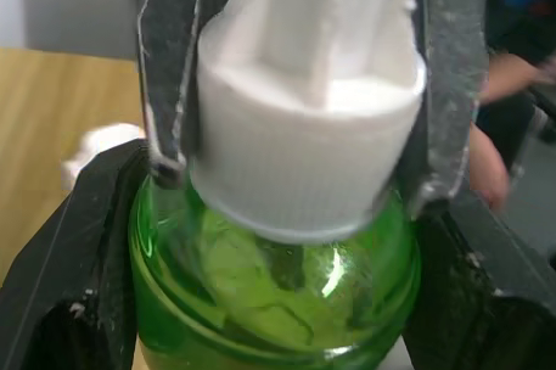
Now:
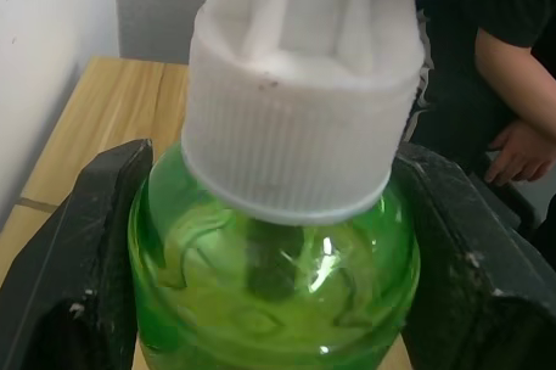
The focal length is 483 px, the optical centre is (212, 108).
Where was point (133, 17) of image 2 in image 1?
[37, 9]
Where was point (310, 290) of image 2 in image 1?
moved
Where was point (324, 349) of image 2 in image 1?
moved
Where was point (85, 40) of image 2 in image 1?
out of view
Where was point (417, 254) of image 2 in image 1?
on the gripper
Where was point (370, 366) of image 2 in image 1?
on the gripper
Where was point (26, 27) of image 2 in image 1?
out of view
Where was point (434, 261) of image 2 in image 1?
on the gripper
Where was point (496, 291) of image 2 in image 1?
on the gripper
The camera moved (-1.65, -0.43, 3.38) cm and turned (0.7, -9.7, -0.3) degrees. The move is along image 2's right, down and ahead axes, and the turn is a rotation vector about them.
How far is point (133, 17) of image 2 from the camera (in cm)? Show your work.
In image 1: (37, 9)
Lens distortion: small
With the camera's turn undone = (37, 9) rotated by (-0.7, 9.7, 0.3) degrees = (126, 19)
Disparity in x = 126 - 133 = -7 px, too small to triangulate
Depth by eye ≈ 74.4 cm
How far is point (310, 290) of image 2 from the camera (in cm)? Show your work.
In image 1: it moved, so can't triangulate
Depth by eye ≈ 6.1 cm
